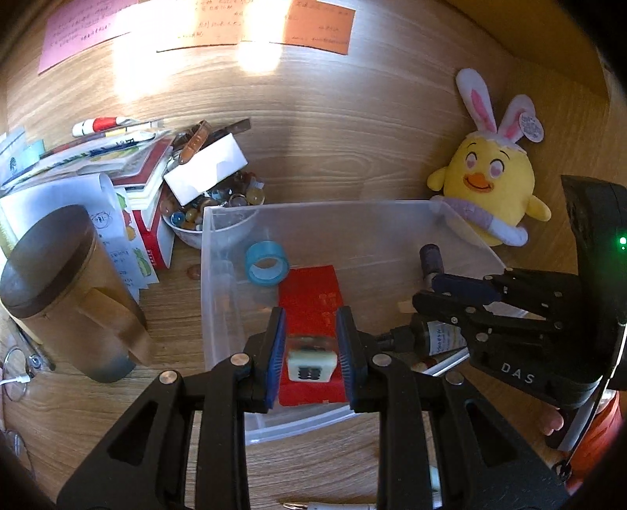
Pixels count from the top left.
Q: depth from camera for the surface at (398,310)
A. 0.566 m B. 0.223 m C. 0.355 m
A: B
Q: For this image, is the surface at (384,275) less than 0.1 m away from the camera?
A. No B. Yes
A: A
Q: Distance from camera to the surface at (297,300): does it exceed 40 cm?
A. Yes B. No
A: B
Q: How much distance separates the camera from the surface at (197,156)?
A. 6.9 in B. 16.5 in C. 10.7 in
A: A
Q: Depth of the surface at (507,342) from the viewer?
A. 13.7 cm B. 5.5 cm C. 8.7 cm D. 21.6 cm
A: C
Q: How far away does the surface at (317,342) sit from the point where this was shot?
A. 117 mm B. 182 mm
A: A
